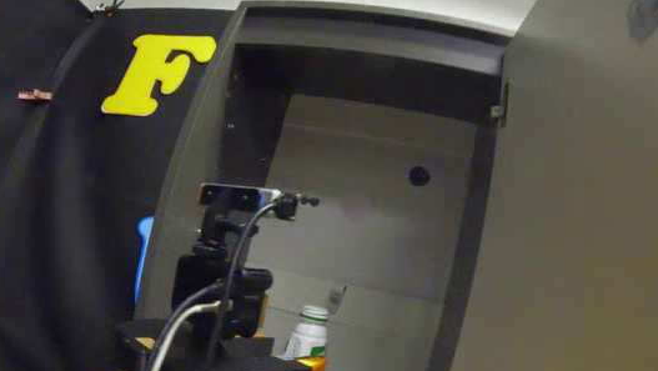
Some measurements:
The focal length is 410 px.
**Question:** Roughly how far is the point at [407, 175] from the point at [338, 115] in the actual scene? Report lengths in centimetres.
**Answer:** 17.1 centimetres

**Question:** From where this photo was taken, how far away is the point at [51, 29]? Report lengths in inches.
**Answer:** 33.2 inches

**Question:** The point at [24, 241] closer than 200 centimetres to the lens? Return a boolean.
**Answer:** True

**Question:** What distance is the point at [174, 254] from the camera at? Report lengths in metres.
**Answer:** 0.424 metres

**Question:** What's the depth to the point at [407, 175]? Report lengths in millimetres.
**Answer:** 656 millimetres

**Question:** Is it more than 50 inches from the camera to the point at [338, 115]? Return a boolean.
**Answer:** False

